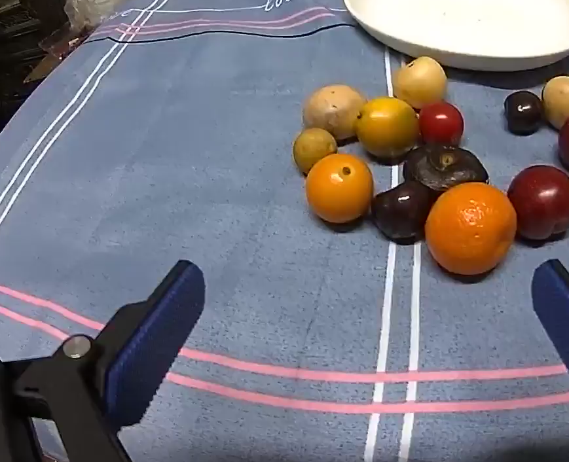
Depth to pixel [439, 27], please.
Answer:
32.8 cm
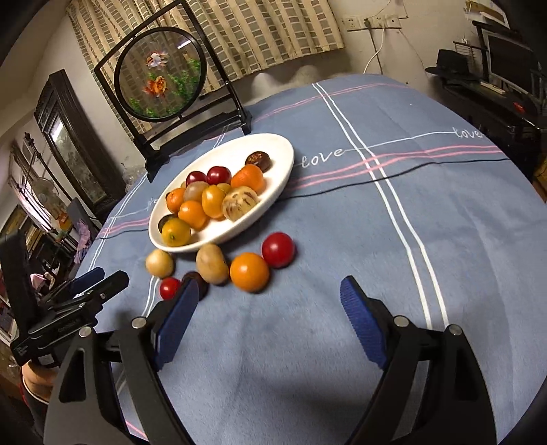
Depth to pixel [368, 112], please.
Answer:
32.1 cm
